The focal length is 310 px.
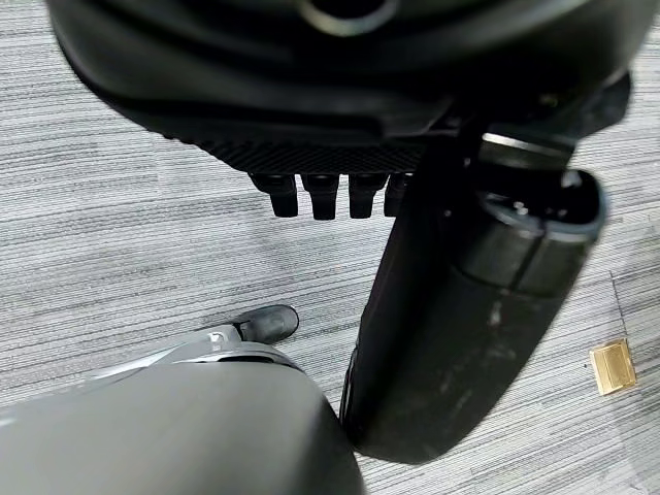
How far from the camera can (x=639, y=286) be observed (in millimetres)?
771

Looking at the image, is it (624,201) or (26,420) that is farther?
(624,201)

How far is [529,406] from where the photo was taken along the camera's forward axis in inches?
26.88

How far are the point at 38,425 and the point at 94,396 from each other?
21 millimetres

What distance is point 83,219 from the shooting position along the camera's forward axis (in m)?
0.545

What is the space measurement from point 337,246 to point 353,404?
55.2 centimetres

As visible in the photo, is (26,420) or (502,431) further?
(502,431)

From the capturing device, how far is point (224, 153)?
0.080 meters

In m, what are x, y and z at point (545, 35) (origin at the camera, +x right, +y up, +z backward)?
(0.025, 0.029, -0.040)

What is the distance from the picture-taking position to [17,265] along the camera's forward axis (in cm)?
51.8

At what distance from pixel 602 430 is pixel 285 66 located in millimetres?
979

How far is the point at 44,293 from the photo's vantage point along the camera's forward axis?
1.715 feet

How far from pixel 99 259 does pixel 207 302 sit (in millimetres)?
194

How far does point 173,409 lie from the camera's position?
10.7cm

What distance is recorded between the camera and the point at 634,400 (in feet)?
2.400

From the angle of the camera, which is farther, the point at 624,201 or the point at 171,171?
the point at 624,201

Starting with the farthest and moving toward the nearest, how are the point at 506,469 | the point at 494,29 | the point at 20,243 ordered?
the point at 506,469
the point at 20,243
the point at 494,29

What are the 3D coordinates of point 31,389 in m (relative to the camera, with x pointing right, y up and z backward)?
(-0.513, -0.210, -0.507)

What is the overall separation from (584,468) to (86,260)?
3.561 feet

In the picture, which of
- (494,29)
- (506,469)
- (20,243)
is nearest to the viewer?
(494,29)

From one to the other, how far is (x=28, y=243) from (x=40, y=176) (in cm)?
11.8

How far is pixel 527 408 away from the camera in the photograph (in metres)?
0.681

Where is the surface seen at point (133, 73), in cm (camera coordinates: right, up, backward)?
(-3.3, 2.9, -4.8)
